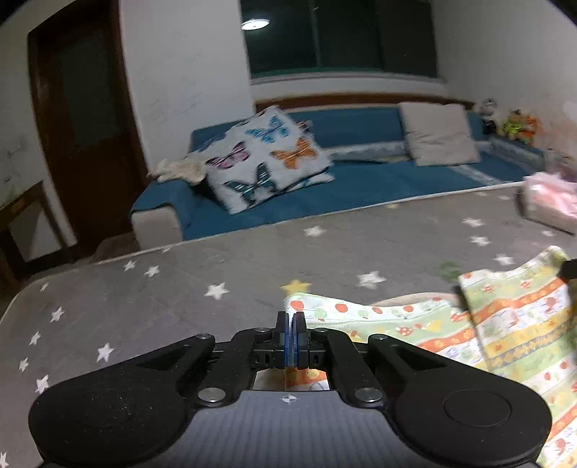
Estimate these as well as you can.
Query: How far does the camera sit from point (279, 116) in m?
Result: Looks like 1.37 m.
Query: Given point (100, 443) and point (266, 176), return the one farther from the camera.
Result: Point (266, 176) is the more distant one.
Query: What's the z-distance of point (467, 76) from the camera in m?
Result: Roughly 1.75 m.
Query: Is point (326, 43) more than 1 m from where the picture was taken? (yes/no)
Result: Yes
Query: Depth of point (343, 198) from the viewer in m?
Result: About 1.21 m from the camera.
Query: What's the depth of point (448, 279) in this frame in m?
Result: Approximately 0.24 m.
